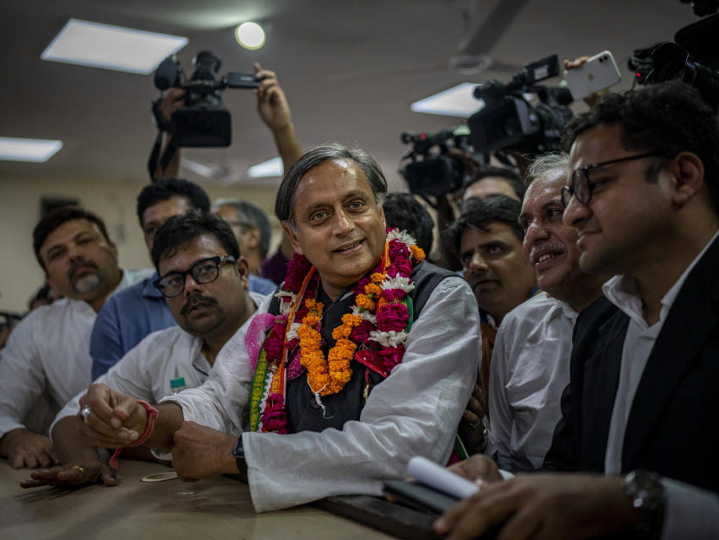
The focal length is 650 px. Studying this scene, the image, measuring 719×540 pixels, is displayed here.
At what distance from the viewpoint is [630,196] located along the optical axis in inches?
49.9

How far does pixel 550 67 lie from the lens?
2.82 meters

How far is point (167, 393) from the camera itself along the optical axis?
7.49ft

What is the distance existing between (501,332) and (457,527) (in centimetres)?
110

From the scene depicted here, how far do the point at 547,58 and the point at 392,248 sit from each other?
1.44 metres

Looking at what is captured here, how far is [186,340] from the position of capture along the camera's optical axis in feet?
7.90

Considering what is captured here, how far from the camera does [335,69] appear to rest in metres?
5.50

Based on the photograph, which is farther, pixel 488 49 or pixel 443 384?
pixel 488 49

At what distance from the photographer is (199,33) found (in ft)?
15.6

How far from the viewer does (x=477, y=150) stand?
3.12 metres

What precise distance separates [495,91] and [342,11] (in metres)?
1.85

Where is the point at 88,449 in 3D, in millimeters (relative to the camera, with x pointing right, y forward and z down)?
(-844, 2017, 557)

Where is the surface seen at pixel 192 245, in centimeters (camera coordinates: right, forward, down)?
(-62, 240, -9)

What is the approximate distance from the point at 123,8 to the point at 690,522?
14.6ft

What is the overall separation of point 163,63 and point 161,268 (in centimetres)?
131

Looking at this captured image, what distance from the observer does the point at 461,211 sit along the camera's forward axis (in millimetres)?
2817

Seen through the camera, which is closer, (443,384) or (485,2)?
(443,384)

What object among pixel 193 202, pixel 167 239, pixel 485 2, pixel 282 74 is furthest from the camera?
pixel 282 74

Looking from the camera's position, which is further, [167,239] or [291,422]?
[167,239]

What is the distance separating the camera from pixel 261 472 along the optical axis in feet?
4.77

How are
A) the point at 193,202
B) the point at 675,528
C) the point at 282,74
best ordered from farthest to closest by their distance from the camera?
1. the point at 282,74
2. the point at 193,202
3. the point at 675,528

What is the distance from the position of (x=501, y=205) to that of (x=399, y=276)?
0.85 meters

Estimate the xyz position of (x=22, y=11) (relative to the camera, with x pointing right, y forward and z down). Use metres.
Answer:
(-2.18, 4.20, -1.67)
